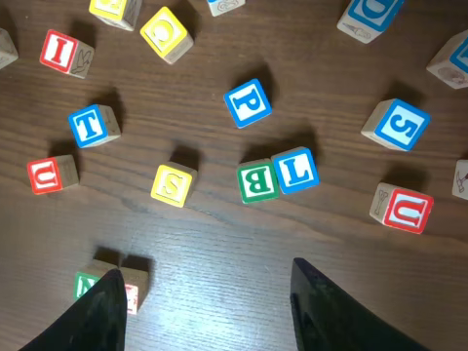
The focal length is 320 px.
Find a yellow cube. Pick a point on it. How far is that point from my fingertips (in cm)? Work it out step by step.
Where the fingertips would meet: at (198, 290), depth ≈ 9.5 cm
Yellow cube: at (175, 179), depth ≈ 26.7 cm
Forward = object depth - fingertip depth = 26.7 - 9.5 = 17.2 cm
Right of the fingertips ≈ -2.0 cm
Down from the fingertips ≈ -3.0 cm
Total distance = sqrt(forward^2 + right^2 + down^2) = sqrt(17.2^2 + (-2.0)^2 + (-3.0)^2) = 17.6 cm
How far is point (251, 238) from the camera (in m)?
0.294
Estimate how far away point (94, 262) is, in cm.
31.6
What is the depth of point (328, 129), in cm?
27.0
